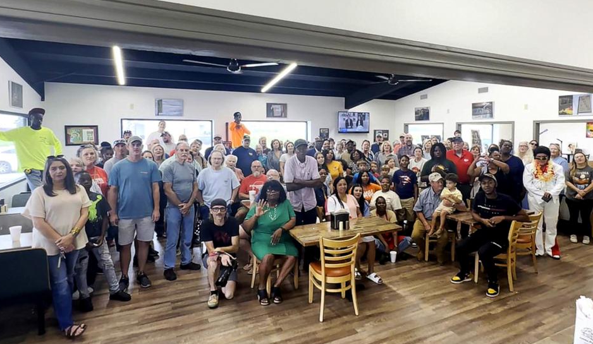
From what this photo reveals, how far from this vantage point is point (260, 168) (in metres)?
4.74

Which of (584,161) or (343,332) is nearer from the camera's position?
(343,332)

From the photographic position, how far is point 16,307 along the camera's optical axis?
3.26 m

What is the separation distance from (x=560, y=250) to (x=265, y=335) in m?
4.55

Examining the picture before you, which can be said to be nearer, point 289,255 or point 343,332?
point 343,332

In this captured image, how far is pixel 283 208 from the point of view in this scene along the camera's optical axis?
11.9ft

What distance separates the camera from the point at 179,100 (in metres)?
8.77

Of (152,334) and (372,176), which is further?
(372,176)

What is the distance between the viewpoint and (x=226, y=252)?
3.48m

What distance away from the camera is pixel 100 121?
8189mm

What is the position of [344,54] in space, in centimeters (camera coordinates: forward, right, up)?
(120, 17, 41)

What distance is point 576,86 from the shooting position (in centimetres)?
188

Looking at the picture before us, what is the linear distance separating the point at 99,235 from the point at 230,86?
6454mm

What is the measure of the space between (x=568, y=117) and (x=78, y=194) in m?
8.24

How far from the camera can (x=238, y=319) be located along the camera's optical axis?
3112mm

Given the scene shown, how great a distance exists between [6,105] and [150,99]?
368 cm

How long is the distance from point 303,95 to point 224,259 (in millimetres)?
7475

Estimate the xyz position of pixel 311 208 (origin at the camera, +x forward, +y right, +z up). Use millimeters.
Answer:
(4165, 178, -442)

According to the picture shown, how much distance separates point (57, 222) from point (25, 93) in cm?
497

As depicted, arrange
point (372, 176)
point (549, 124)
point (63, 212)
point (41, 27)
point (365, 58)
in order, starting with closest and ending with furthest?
point (41, 27) < point (365, 58) < point (63, 212) < point (372, 176) < point (549, 124)

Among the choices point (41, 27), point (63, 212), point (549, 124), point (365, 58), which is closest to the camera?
point (41, 27)

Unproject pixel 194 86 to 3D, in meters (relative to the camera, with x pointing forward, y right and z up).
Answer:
(8.72, -2.60, 2.19)

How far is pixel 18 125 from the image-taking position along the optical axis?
5651mm
